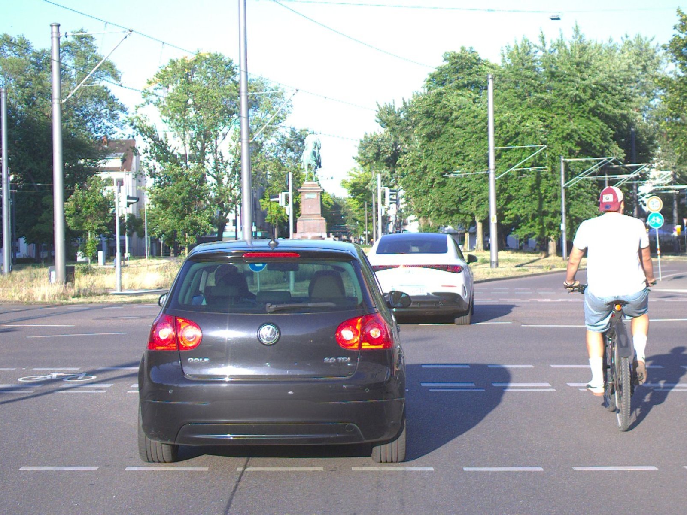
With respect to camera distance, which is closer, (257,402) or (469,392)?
(257,402)

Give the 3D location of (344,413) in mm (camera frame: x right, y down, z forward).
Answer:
(6, 922, 8724)

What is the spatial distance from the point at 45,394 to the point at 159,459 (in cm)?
474

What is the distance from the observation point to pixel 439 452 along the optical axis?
10.2 m

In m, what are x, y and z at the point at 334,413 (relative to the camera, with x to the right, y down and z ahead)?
(-0.06, 0.92, 8.73)

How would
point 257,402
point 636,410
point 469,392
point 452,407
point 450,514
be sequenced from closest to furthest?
point 450,514 < point 257,402 < point 636,410 < point 452,407 < point 469,392

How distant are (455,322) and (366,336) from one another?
1444cm

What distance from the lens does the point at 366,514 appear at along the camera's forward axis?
793 centimetres

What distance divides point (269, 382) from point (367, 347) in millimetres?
719

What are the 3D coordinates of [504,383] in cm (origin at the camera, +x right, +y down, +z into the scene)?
(159, 123, 1450)

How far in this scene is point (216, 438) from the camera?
868 cm

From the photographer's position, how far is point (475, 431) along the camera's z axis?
11.2 metres

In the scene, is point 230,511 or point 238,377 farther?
point 238,377

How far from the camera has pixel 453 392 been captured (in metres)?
13.8

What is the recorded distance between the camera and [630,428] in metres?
11.0

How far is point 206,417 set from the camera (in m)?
8.66

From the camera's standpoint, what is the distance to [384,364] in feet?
28.9

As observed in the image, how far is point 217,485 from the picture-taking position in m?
8.76

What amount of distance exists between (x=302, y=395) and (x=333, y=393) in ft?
0.75

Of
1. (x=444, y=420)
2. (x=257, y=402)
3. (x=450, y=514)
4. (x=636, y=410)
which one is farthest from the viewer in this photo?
(x=444, y=420)

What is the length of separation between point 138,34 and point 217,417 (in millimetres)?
31303

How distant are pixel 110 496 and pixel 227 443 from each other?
74 cm

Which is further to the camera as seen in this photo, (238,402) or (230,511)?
(238,402)
